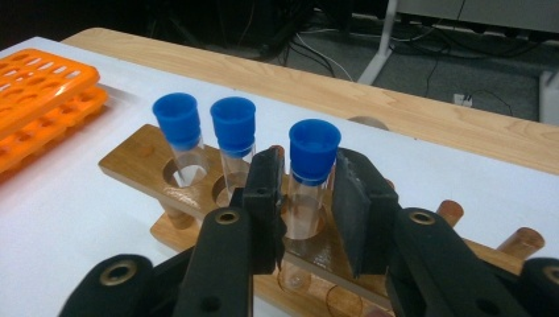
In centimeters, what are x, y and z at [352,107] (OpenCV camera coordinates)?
(8.6, -5.8, 33.3)

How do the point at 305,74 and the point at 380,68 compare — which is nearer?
the point at 305,74

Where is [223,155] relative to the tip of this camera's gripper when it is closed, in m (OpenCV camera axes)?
(-0.031, -0.008, 0.001)

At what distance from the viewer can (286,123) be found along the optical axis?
0.288 metres

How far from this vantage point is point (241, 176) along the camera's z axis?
0.382ft

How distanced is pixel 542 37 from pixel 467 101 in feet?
2.422

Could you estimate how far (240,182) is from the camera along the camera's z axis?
0.119 meters

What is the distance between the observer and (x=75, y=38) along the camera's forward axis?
50.8 cm

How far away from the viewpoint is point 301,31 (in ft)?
6.154

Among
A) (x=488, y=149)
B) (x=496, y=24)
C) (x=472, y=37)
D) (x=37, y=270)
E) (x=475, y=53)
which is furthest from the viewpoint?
(x=472, y=37)

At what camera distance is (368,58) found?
1602 mm

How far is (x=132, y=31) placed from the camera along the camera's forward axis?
1383 mm

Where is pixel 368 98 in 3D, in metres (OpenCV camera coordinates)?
(0.107, -0.071, 0.343)

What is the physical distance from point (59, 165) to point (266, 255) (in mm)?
277

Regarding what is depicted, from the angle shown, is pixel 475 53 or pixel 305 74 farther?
pixel 475 53

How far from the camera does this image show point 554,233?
0.197 meters

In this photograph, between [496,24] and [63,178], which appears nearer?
[63,178]

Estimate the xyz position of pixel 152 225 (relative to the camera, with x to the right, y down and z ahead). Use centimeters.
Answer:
(-9.6, 5.1, 21.7)

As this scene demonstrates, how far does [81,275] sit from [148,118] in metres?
0.167

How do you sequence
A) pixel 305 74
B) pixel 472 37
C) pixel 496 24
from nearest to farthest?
pixel 305 74 < pixel 496 24 < pixel 472 37

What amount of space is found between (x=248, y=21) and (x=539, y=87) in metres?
1.414

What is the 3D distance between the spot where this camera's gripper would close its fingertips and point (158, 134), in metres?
0.089

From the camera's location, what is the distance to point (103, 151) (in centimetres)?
27.6

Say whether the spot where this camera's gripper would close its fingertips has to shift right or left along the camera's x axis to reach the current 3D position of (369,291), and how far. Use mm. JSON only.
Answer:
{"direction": "right", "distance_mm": 18}

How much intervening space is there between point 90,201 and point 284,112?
7.57 inches

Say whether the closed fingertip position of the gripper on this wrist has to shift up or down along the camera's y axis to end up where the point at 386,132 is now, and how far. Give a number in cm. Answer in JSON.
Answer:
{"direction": "up", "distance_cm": 3.1}

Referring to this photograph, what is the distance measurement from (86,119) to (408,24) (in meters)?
1.998
